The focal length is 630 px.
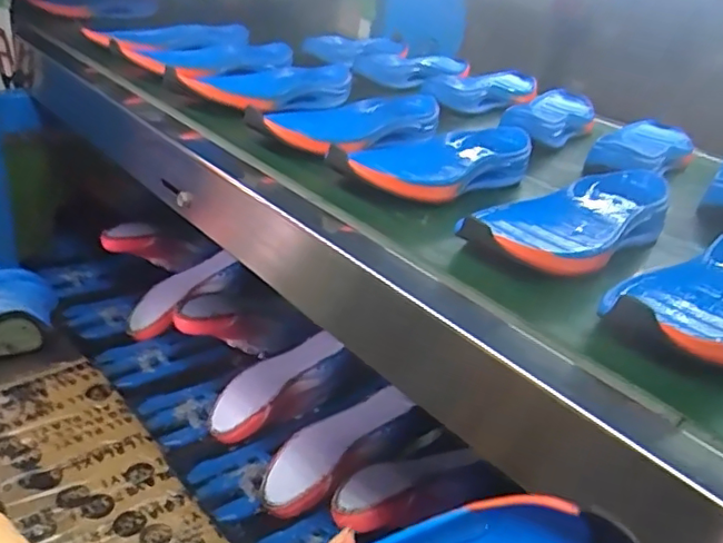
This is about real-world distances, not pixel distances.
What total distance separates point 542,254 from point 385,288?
0.13m

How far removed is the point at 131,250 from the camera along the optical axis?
1102 millimetres

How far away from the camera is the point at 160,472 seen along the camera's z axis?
74.1 centimetres

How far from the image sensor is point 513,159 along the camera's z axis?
66.4 cm

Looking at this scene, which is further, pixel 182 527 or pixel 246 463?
pixel 246 463

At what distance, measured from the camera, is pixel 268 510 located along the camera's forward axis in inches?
29.99

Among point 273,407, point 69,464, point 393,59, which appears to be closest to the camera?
point 69,464

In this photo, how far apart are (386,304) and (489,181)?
25.7cm

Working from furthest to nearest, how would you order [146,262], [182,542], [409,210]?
[146,262] > [182,542] > [409,210]

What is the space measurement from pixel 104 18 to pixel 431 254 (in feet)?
3.15

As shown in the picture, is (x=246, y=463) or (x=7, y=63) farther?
(x=7, y=63)

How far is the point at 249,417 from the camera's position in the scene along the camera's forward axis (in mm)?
846

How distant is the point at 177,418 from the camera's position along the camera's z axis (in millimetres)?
865

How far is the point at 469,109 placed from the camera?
912mm

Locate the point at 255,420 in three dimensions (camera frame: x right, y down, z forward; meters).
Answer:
(-0.143, 0.199, 0.847)

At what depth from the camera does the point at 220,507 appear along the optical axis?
76.4 centimetres

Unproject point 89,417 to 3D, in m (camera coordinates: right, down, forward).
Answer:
(-0.346, 0.186, 0.801)

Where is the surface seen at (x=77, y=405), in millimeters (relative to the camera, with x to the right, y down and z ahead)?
(-369, 174, 818)

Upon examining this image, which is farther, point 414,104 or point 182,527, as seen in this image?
point 414,104

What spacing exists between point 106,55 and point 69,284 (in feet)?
1.41

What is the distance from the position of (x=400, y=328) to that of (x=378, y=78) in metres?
0.62

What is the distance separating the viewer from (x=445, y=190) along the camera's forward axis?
58.9 centimetres

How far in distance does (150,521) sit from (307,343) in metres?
0.32
